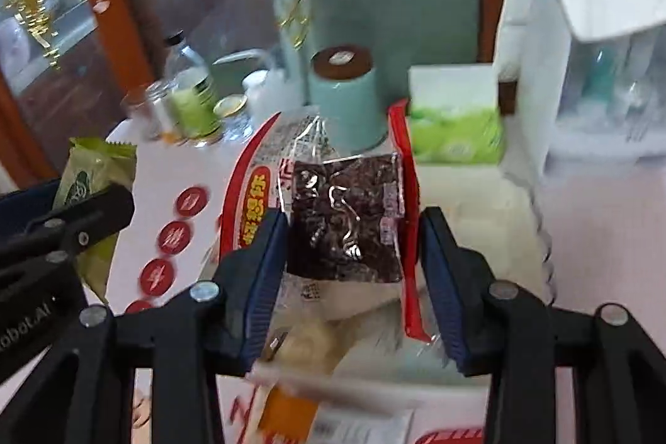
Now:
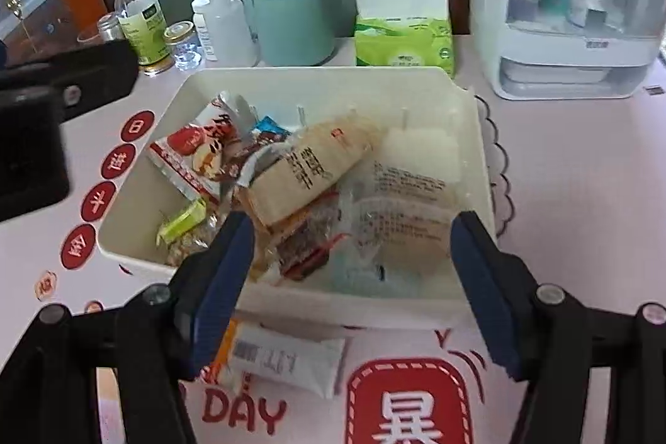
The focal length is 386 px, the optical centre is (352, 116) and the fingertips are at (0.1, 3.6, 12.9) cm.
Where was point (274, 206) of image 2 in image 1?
[342, 299]
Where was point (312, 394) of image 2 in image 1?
out of view
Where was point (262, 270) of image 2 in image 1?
[338, 357]
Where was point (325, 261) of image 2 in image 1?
[395, 350]
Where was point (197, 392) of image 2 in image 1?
out of view
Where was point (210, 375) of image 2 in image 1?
out of view
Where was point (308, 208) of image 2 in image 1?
[375, 302]
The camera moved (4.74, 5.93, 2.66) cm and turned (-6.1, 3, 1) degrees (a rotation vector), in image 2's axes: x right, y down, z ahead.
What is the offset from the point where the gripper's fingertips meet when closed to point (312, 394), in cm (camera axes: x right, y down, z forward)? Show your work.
In image 1: out of view, so can't triangulate
Depth ≈ 24.1 cm
Right of the camera ≈ -3.1 cm
Down from the camera ≈ 21.6 cm
From the fingertips = (right, down, depth) - fingertips = (-3.1, 21.6, 24.1) - (0.1, 3.6, 12.9) = (-3.2, 18.0, 11.2) cm
Would the fingertips close on that exact spot? no
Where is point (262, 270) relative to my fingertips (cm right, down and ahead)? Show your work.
In image 1: (338, 357)
Lens distortion: too large to triangulate
Depth ≈ 29.7 cm
Right of the camera ≈ -7.4 cm
Down from the camera ≈ 12.8 cm
From the fingertips = (right, down, depth) - fingertips = (-7.4, 12.8, 29.7) - (0.1, 3.6, 12.9) = (-7.5, 9.2, 16.8) cm
Would the fingertips close on that exact spot? no
